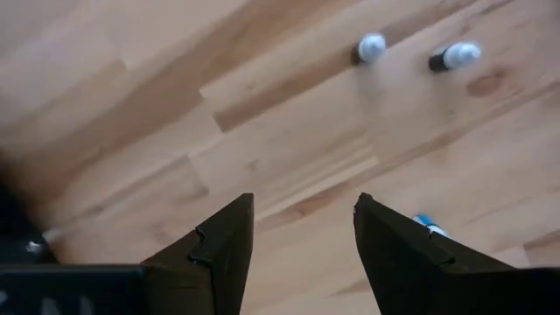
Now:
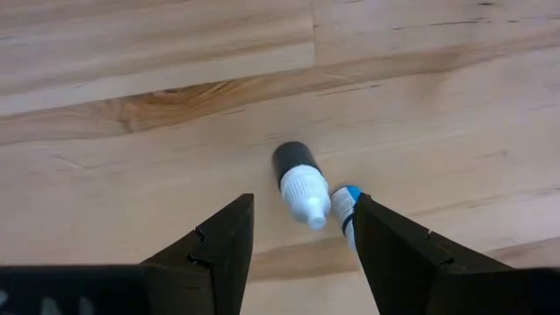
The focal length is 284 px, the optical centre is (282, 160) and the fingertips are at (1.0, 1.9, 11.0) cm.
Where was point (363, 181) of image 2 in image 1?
[426, 210]
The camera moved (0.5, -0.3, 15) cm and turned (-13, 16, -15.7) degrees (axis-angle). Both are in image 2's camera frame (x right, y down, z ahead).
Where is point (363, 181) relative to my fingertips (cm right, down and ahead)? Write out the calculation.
In image 1: (426, 210)
Lens distortion: small
Corrected for the turn = (426, 210) rotated by (13, -16, 15.7) degrees = (327, 167)
Parallax in x = 327 - 363 = -36 px
Pixels from centre = 327 - 282 = 45 px
Depth = (focal length × move right - pixels from centre × move ahead) / parallax = (284 × 0.5 - 45 × 15) / (-36) = (142 - 675) / (-36) = -533 / (-36) = 14.8 cm
Right of the camera = (x - centre x) × depth / focal length = (363 - 282) × 14.8 / 284 = 4.2 cm
Down from the camera = (y - centre y) × depth / focal length = (181 - 160) × 14.8 / 284 = 1.1 cm
Offset = (right, down, depth) - fingertips = (4.2, 1.1, 14.8) - (1.0, 1.9, 11.0) = (3.2, -0.8, 3.8) cm
Would the fingertips close on that exact spot? no
